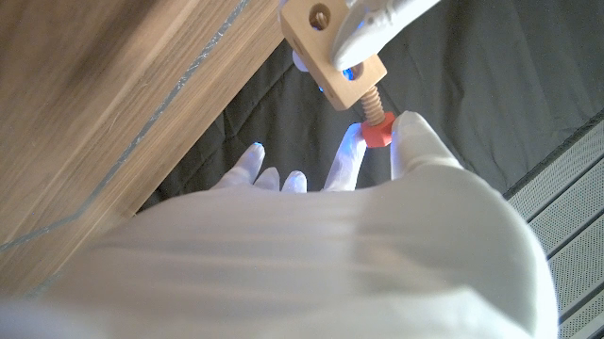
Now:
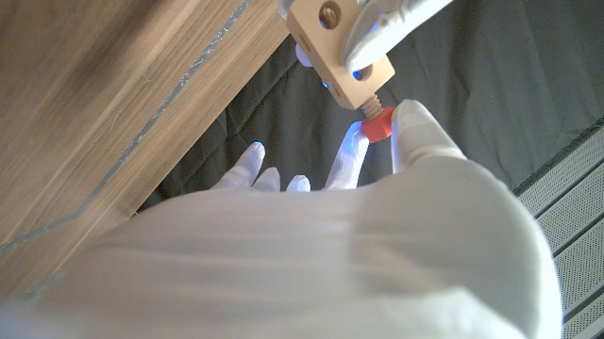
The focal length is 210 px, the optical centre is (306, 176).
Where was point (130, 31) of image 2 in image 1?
[127, 38]
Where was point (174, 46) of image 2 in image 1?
[169, 51]
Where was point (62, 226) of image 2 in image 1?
[63, 226]
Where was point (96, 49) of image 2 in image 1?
[94, 55]
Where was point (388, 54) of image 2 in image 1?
[379, 55]
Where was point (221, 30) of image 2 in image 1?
[216, 35]
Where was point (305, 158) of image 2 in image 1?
[303, 158]
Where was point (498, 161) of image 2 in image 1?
[494, 160]
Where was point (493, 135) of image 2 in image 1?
[487, 134]
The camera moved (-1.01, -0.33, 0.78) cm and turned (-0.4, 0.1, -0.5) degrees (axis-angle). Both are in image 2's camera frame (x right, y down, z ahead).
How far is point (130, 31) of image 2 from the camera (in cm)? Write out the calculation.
Same point in image 1: (127, 38)
Lens distortion: small, but non-square pixels can throw off triangulation
Depth: about 17.3 cm
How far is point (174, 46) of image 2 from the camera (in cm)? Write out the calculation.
Same point in image 1: (169, 51)
Lens distortion: small, but non-square pixels can throw off triangulation
Depth: about 22.7 cm
